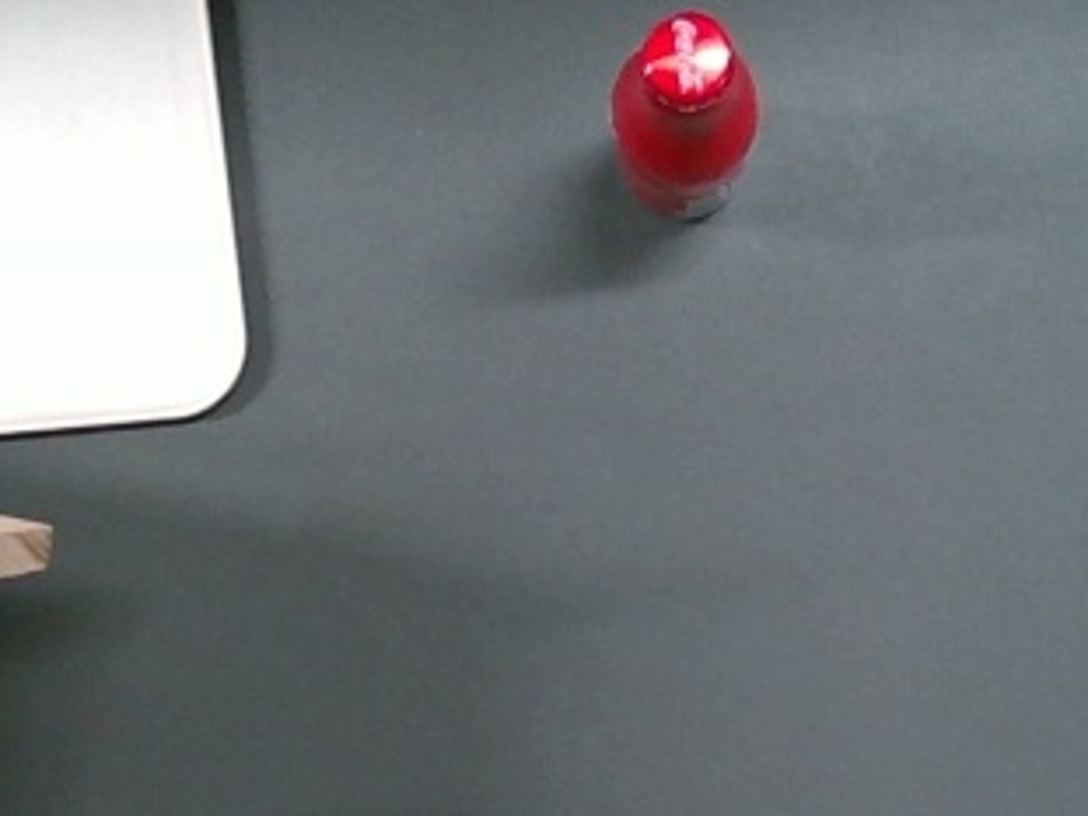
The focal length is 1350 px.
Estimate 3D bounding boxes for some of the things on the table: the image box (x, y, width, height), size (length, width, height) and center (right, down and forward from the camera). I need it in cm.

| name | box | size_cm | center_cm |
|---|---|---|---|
| red bottle | [612, 11, 147, 210] | [4.4, 4.4, 19.3] | [5.0, -9.3, 50.6] |

